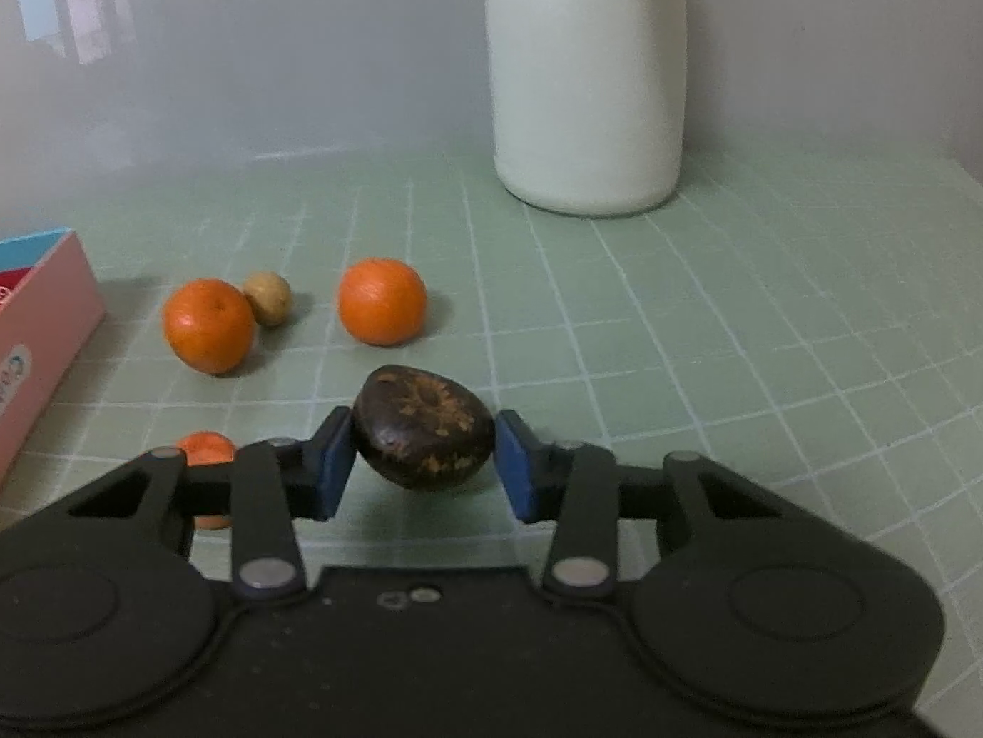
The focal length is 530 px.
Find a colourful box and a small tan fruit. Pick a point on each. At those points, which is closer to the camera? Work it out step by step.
Colourful box: pixel (11, 337), depth ~ 19.1 cm
Small tan fruit: pixel (268, 297), depth ~ 24.1 cm
Comparison: 19.1 < 24.1
Closer to the camera: colourful box
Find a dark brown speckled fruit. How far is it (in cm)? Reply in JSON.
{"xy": [424, 426], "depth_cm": 12.8}
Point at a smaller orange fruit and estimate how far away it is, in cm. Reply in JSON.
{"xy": [202, 449], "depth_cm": 16.1}
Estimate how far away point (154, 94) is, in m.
0.39
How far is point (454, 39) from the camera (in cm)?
37.1
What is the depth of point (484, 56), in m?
0.38
